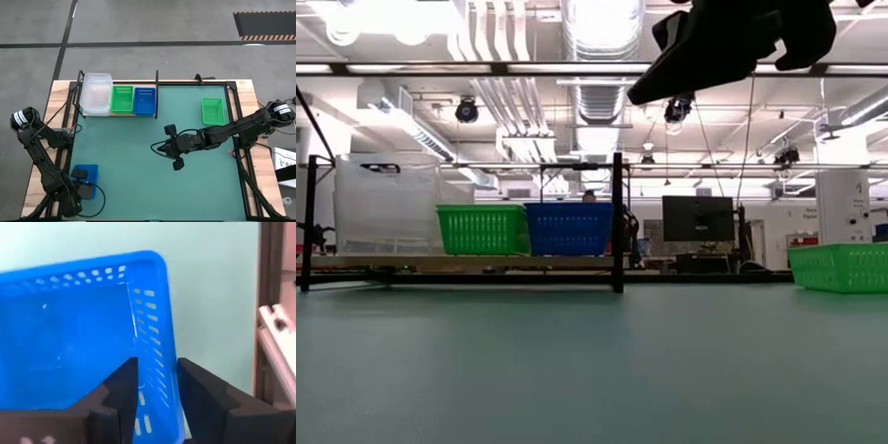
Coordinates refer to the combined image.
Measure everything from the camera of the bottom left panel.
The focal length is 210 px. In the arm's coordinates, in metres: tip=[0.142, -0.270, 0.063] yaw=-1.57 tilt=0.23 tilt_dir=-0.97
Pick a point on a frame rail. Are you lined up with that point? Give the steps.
Frame rail: pixel (269, 302)
Going straight down, the gripper lands at: (138, 338)
Error right in the picture ≈ 0.114 m
Error up in the picture ≈ 0.027 m
Picture right, in the arm's axes = (cos(yaw), sin(yaw)) = (cos(-1.57), sin(-1.57)) = (0.001, -1.000)
Picture up, in the arm's axes = (-sin(yaw), cos(yaw)) = (1.000, 0.001)
Move = error right × picture right + error up × picture up = 0.114 × (0.001, -1.000) + 0.027 × (1.000, 0.001) = (0.027, -0.114) m
Target = tip + move = (0.142, -0.270) + (0.027, -0.114) = (0.169, -0.384) m
Length of the move = √(0.027² + (-0.114)²) = 0.117 m
Lined up (within 0.02 m)? 0.117 ≥ 0.02, so no
